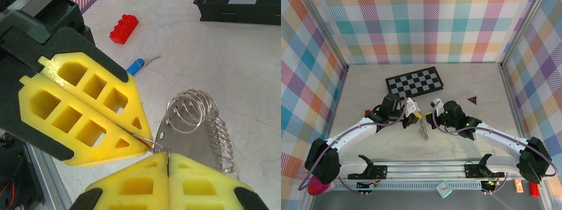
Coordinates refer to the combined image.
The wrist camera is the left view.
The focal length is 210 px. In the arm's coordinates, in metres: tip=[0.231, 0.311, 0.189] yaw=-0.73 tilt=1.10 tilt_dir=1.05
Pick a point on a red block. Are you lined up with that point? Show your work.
Red block: pixel (123, 28)
Where the gripper would land if lowered vertically: (230, 203)
Offset right in the image ~ -0.154 m
Offset up in the image ~ 0.321 m
Image right, in the arm's axes = (cos(yaw), sin(yaw)) = (cos(-0.73), sin(-0.73)) = (0.745, -0.667)
Image up, in the arm's axes = (-sin(yaw), cos(yaw)) = (0.667, 0.745)
Move = offset right * image right + offset up * image up = -0.154 * (0.745, -0.667) + 0.321 * (0.667, 0.745) = (0.099, 0.342) m
New position = tip + move = (0.231, 0.311) + (0.099, 0.342) = (0.330, 0.653) m
Distance to move = sqrt(0.099**2 + 0.342**2) = 0.356 m
Lined up (within 0.02 m)? 0.356 >= 0.02, so no
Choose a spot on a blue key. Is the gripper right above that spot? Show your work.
Blue key: pixel (135, 66)
Where the gripper would land if lowered vertically: (230, 203)
Offset right in the image ~ -0.126 m
Offset up in the image ~ 0.222 m
Image right, in the arm's axes = (cos(yaw), sin(yaw)) = (cos(-0.73), sin(-0.73)) = (0.745, -0.667)
Image up, in the arm's axes = (-sin(yaw), cos(yaw)) = (0.667, 0.745)
Move = offset right * image right + offset up * image up = -0.126 * (0.745, -0.667) + 0.222 * (0.667, 0.745) = (0.054, 0.249) m
New position = tip + move = (0.231, 0.311) + (0.054, 0.249) = (0.285, 0.560) m
Distance to move = sqrt(0.054**2 + 0.249**2) = 0.255 m
Lined up (within 0.02 m)? 0.255 >= 0.02, so no
